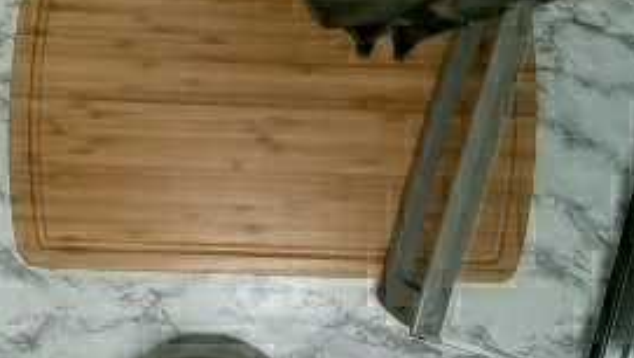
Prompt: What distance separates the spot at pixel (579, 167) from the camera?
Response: 0.616 meters

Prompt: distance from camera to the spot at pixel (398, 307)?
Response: 0.533 meters

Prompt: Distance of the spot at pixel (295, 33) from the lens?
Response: 0.590 meters

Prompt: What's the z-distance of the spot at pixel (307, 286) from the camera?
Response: 0.586 meters

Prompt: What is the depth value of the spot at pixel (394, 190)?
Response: 0.584 meters

